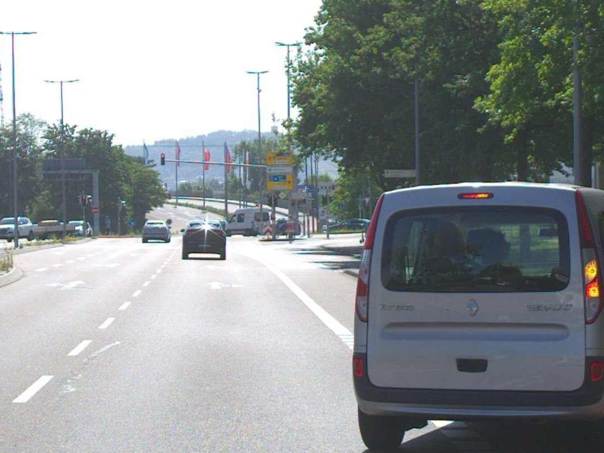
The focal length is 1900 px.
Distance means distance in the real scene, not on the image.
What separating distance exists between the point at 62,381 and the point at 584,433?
7256 mm

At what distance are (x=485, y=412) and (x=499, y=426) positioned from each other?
3.15 feet

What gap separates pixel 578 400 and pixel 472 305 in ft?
2.85

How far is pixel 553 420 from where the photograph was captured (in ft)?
38.3

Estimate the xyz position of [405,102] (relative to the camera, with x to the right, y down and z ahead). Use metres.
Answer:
(3.87, -4.63, 71.48)

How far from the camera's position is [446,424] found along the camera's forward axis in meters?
12.7

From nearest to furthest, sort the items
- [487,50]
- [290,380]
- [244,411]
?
[244,411] < [290,380] < [487,50]

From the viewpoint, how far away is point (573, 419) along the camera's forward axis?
38.4 feet

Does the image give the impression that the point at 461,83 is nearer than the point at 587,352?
No

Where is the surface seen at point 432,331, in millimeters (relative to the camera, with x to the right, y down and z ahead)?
(814, 654, 11923)

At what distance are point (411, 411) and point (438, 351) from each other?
0.41 m

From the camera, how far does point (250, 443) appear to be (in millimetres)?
13171

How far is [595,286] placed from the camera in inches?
461

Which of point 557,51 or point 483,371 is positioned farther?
point 557,51

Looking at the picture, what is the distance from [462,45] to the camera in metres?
53.9

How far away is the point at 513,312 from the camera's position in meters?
11.8

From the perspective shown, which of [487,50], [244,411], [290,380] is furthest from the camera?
[487,50]

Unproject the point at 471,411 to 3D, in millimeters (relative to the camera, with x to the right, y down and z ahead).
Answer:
(1049, 1139, 11790)

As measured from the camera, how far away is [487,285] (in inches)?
470

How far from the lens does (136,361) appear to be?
20.8 m

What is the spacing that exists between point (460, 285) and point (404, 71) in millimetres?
57022

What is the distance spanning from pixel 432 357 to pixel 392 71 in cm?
5682
